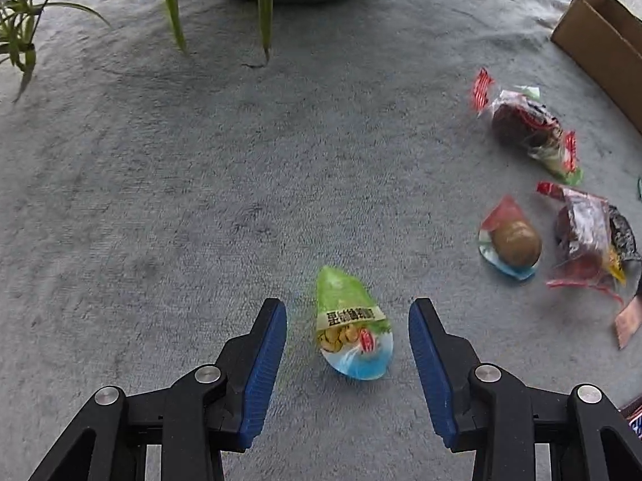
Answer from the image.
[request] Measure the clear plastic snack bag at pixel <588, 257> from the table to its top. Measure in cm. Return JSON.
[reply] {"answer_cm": 3.1}
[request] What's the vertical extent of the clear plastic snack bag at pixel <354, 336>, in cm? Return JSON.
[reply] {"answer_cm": 2.3}
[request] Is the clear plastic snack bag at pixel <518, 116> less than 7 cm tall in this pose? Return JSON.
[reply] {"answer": true}
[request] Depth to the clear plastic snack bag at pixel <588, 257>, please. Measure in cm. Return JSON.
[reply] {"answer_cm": 15.1}
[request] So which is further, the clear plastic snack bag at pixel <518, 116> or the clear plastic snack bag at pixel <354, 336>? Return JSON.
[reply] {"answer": "clear plastic snack bag at pixel <518, 116>"}
